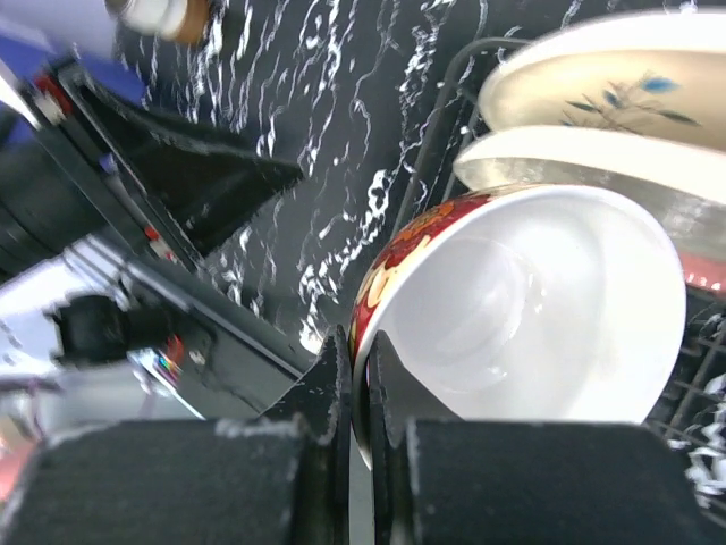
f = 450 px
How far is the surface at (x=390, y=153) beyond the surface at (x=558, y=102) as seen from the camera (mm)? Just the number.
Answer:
211
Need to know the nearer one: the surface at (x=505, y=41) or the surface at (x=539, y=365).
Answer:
surface at (x=539, y=365)
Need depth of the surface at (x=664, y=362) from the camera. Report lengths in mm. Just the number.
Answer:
152
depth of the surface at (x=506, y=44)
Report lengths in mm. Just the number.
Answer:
359
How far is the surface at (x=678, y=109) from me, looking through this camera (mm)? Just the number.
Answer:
167
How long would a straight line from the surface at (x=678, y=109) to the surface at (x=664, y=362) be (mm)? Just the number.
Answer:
96
